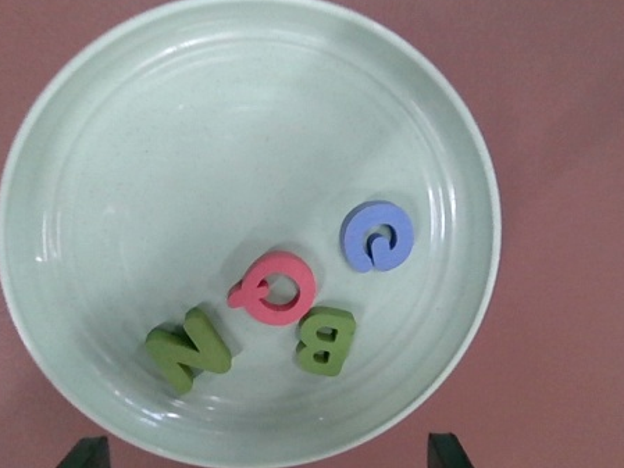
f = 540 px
| farther object (the surface at <6, 221> | the pale green plate at <248, 229>) | pale green plate at <248, 229> |
| range to the surface at <122, 59> (centimeters) | 19.3 |
| camera proximity the surface at <555, 206> vs the surface at <231, 110> | surface at <231, 110> |
| est. distance the surface at <338, 400> to the pale green plate at <248, 229> (centimeters) | 9.3 |
| the surface at <338, 400> or the surface at <456, 142> in front | surface at <456, 142> |
| the surface at <303, 102> z distance from camera (centimeters) | 21.8 |
